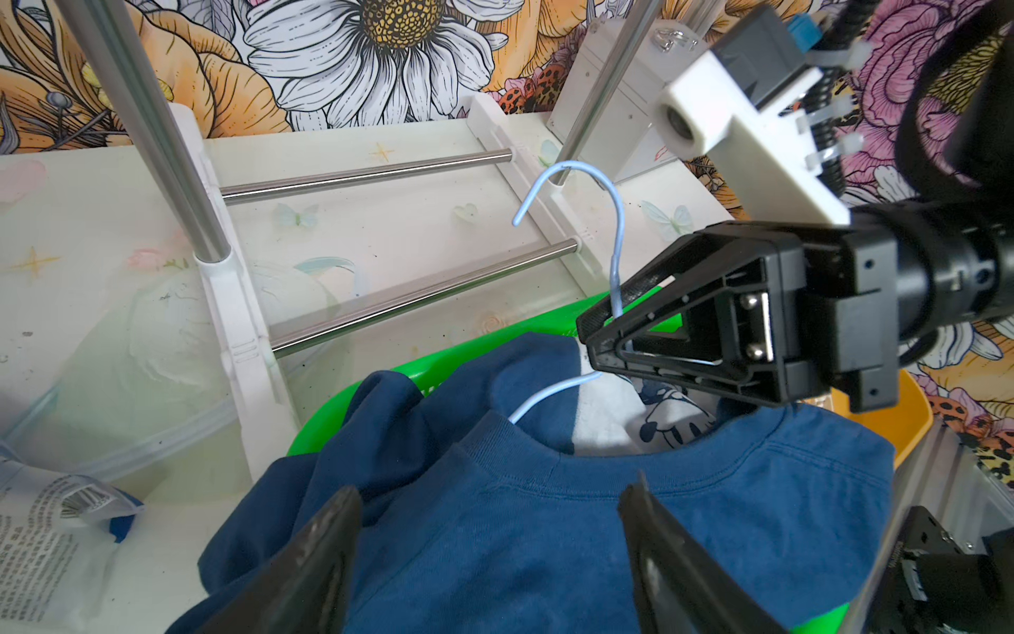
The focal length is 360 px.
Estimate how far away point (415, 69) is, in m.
0.48
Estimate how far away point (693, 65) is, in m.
0.14
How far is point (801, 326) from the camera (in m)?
0.15
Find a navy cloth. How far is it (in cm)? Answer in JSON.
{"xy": [494, 547], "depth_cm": 16.7}
